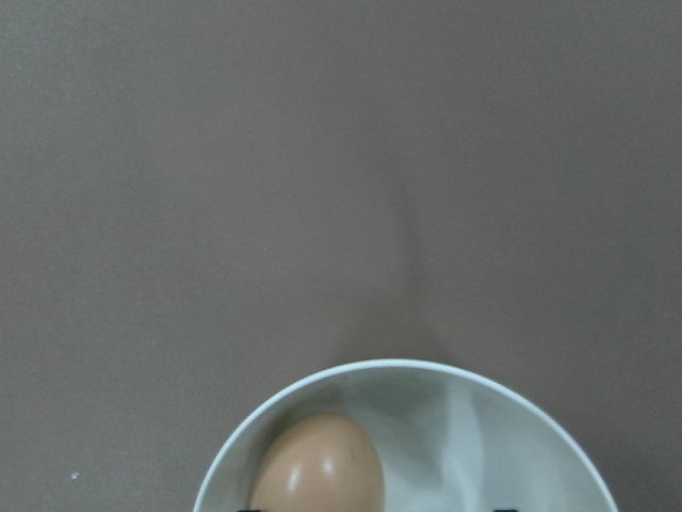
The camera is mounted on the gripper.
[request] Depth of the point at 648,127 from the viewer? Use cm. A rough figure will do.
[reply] ~17 cm
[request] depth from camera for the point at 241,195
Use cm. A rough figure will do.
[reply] ~18 cm
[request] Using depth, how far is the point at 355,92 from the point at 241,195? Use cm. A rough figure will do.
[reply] ~6 cm
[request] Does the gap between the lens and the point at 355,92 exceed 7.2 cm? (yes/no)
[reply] yes
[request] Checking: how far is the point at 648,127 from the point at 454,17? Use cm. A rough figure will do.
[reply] ~8 cm
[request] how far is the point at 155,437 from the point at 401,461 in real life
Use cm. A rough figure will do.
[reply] ~9 cm
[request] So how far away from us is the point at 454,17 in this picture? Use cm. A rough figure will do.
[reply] ~17 cm
